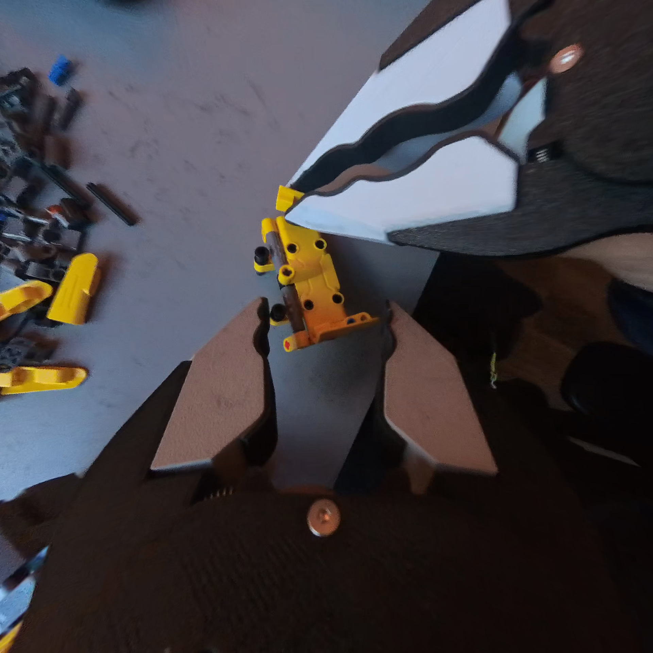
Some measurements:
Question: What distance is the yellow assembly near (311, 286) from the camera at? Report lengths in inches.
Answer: 5.7 inches

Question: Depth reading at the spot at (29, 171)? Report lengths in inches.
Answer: 6.0 inches

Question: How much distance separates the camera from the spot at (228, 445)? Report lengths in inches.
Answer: 2.6 inches

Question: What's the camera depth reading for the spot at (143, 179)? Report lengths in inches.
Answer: 6.3 inches

